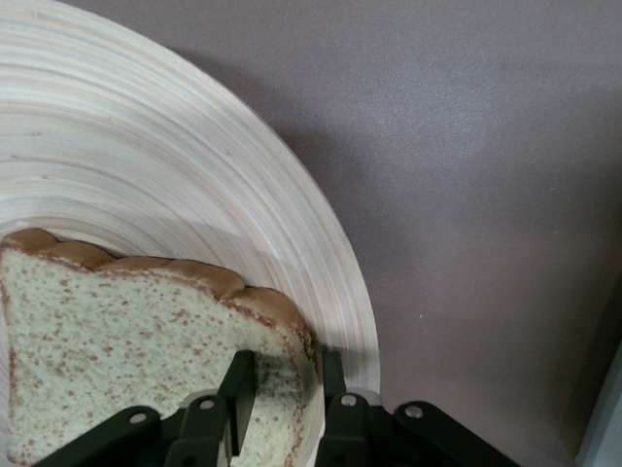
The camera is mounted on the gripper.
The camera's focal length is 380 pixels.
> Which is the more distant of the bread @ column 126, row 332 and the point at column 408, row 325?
the point at column 408, row 325
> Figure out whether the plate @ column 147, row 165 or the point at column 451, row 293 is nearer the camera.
the plate @ column 147, row 165
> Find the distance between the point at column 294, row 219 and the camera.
14.8 centimetres
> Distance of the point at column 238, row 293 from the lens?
15.6 centimetres
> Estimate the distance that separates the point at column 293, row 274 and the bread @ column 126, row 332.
7.5 centimetres
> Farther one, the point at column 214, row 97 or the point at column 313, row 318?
the point at column 313, row 318
